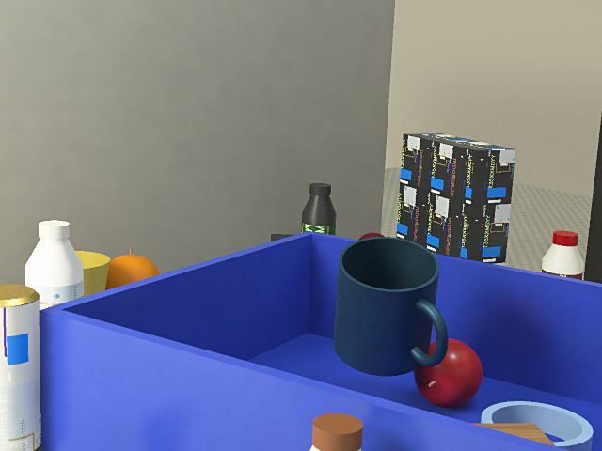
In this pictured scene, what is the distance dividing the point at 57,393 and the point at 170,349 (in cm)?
13.3

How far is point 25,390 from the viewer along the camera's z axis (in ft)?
2.452

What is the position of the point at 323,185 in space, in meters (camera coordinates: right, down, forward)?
(0.031, -0.056, 1.317)

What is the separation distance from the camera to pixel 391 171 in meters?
6.861

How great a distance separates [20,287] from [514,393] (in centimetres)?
48.5

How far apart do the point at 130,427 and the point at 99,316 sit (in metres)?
0.117

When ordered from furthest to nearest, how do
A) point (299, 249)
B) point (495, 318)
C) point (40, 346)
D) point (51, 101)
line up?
1. point (51, 101)
2. point (299, 249)
3. point (495, 318)
4. point (40, 346)

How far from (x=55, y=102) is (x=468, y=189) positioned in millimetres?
516

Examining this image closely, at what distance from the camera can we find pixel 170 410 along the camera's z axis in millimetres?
690

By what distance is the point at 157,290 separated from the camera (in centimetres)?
85.3

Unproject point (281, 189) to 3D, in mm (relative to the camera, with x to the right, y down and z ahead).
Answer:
(-28, -53, 1390)

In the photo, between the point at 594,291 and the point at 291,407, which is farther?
the point at 594,291

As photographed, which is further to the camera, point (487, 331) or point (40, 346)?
point (487, 331)

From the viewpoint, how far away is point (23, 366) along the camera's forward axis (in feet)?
2.436

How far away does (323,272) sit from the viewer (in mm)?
1066

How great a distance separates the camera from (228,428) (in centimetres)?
66.2

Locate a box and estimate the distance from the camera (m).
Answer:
(455, 196), 1.181 m

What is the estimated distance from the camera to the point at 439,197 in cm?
121.2
